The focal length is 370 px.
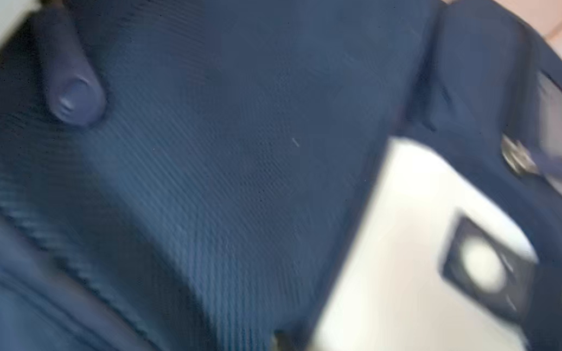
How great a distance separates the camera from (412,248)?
0.461ft

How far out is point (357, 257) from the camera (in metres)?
0.13

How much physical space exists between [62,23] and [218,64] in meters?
0.05

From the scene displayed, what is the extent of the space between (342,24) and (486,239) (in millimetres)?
97

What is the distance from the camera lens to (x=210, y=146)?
0.10 metres

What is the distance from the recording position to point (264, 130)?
120 millimetres

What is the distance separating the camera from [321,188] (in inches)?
4.91

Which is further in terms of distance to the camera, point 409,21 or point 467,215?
point 409,21

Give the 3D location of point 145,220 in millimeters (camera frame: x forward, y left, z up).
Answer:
(92, 36, -11)

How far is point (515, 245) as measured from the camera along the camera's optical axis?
0.521 feet

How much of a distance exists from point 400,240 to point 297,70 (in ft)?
0.22

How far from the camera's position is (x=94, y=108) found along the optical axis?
0.277 ft

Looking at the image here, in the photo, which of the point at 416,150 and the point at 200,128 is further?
the point at 416,150

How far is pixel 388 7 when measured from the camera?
17.9 centimetres

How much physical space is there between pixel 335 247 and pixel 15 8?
10.4 cm

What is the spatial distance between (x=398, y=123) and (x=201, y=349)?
0.11 m

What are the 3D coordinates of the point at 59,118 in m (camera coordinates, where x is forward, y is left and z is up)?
(0.079, 0.053, 0.013)

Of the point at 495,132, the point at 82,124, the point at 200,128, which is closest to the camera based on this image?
the point at 82,124

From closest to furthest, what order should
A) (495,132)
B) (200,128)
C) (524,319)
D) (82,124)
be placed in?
1. (82,124)
2. (200,128)
3. (524,319)
4. (495,132)

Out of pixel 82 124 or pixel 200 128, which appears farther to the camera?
pixel 200 128

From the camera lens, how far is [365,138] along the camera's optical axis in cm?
14.2

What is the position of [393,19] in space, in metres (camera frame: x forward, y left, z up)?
(0.177, -0.050, 0.069)

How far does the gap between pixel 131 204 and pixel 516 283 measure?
13.9cm
